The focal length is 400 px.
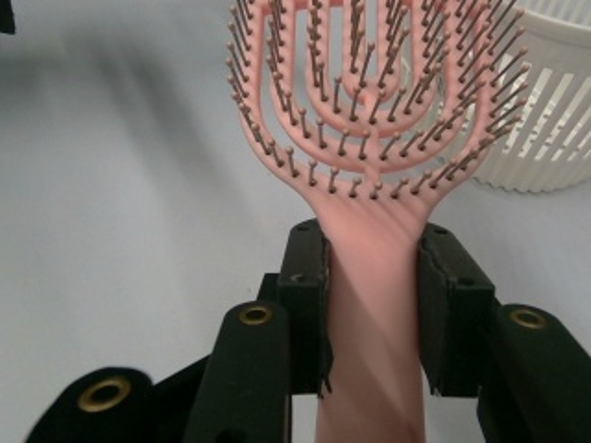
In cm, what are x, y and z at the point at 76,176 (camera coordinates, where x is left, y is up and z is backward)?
(13.2, 2.7, -25.4)

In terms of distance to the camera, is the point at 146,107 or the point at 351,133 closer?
the point at 351,133

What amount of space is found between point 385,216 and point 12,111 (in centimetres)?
30.9

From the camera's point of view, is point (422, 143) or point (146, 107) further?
point (146, 107)

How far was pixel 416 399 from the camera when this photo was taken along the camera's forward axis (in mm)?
81

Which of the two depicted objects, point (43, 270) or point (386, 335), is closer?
point (386, 335)

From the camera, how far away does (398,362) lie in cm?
7.9

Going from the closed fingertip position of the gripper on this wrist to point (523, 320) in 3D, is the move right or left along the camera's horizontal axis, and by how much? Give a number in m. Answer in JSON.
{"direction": "right", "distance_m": 0.021}

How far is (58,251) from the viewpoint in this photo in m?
0.225

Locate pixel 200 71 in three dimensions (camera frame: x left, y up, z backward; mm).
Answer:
(69, 110, -299)

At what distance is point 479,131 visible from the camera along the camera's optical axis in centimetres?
8.0

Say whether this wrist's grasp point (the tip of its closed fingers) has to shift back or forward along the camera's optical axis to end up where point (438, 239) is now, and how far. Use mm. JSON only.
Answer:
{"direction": "back", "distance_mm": 26}

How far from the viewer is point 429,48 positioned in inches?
3.19

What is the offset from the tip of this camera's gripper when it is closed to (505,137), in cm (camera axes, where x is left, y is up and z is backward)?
(-8.3, 4.7, -7.4)

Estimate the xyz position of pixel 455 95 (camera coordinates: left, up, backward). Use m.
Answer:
(-0.033, 0.026, -0.080)

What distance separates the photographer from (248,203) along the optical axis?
0.230m

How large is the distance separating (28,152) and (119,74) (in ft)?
0.274

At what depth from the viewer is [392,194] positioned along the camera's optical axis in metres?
0.078

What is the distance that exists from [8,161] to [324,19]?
261 mm

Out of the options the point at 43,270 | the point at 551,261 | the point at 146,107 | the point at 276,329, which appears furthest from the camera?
the point at 146,107

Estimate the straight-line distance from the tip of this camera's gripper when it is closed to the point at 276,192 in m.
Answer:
0.126

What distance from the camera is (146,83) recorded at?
296 mm

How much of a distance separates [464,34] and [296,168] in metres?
0.045

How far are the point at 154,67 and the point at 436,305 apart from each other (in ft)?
0.975

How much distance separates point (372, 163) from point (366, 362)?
40mm

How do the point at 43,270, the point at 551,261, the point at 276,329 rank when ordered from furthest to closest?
1. the point at 43,270
2. the point at 551,261
3. the point at 276,329

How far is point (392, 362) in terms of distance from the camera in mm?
79
